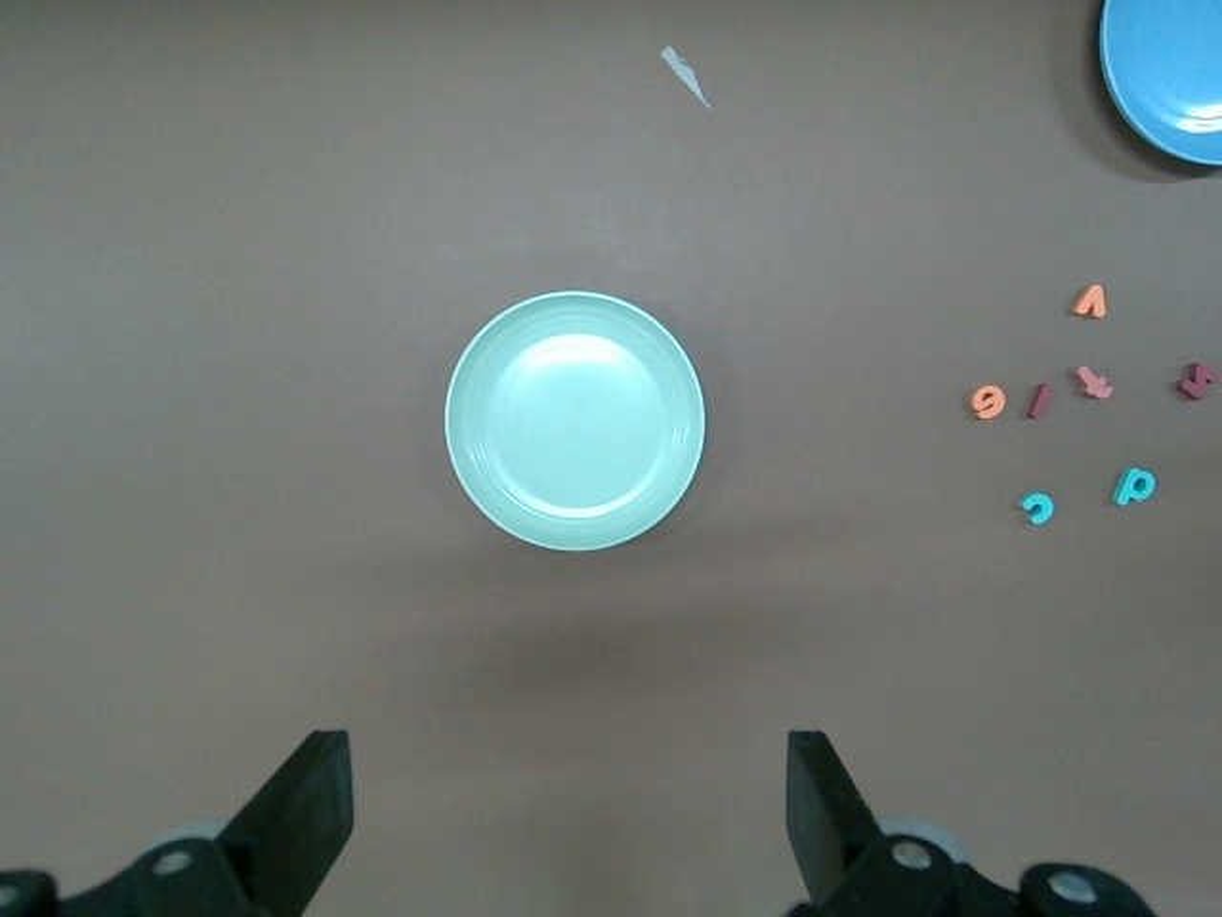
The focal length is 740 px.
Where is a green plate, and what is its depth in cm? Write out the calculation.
Position in the image: (575, 405)
Opposite edges: (445, 421), (703, 421)
Span in the image = 703 − 445 = 258 px
Physical span ≈ 19.6 cm
Distance from the camera = focal length × physical span / span in the image = 740 × 19.6 / 258 = 56.2 cm
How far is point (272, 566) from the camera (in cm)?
59.8
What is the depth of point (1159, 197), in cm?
57.1
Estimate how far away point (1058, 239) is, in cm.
57.4
